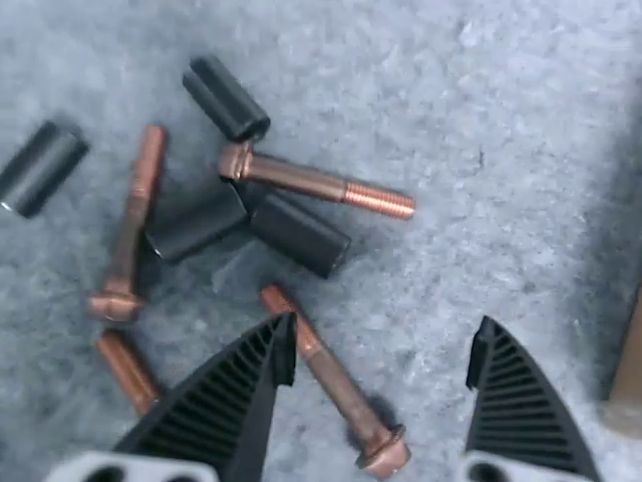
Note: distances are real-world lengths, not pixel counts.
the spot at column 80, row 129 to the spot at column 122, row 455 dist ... 15.0 cm
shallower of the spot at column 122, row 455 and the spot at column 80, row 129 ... the spot at column 122, row 455
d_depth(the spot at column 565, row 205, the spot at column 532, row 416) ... 9.3 cm
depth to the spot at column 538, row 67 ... 19.7 cm
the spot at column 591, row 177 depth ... 18.6 cm
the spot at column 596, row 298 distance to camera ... 17.4 cm
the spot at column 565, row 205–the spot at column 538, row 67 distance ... 6.3 cm
